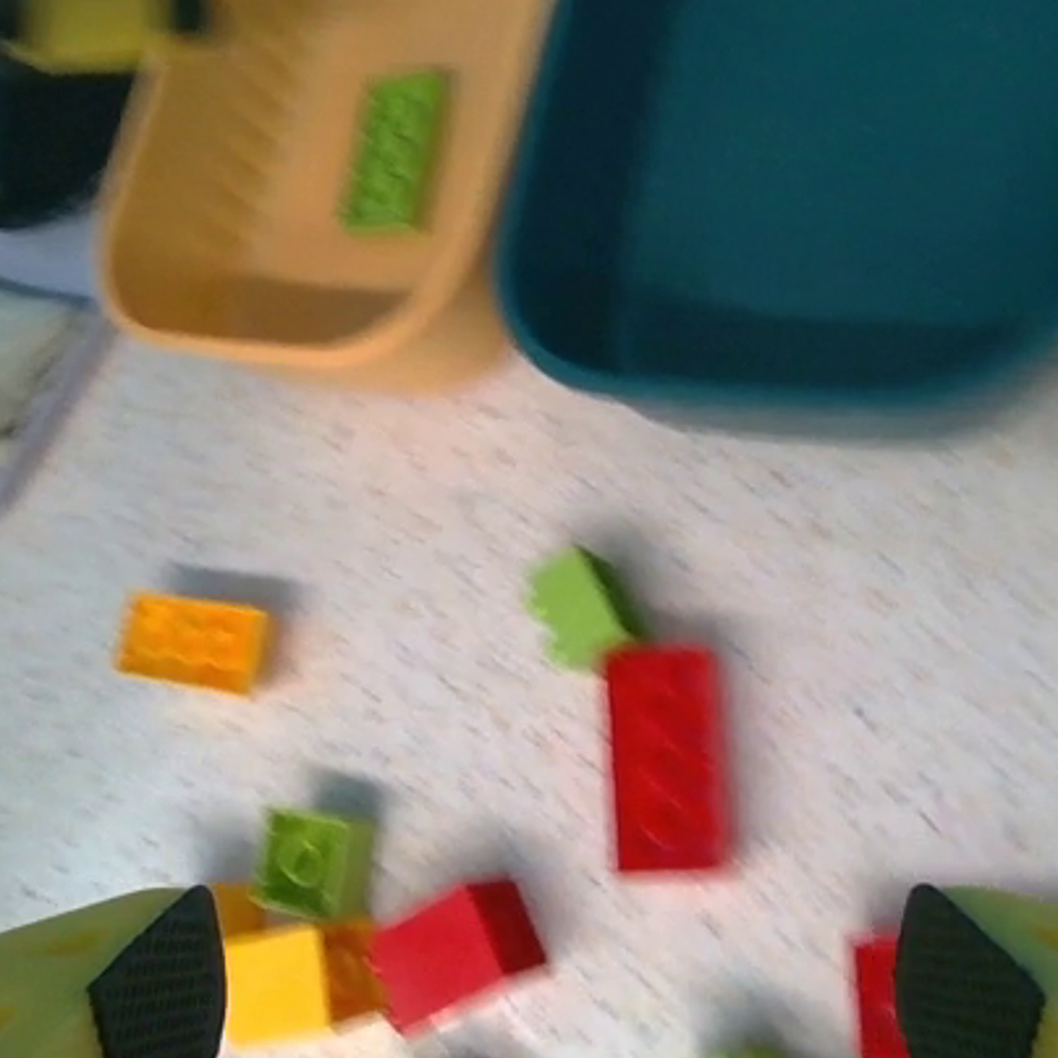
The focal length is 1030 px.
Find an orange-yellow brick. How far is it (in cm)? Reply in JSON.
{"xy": [182, 640], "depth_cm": 37.5}
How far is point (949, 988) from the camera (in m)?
0.083
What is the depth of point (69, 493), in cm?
44.5
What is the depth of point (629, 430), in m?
0.342
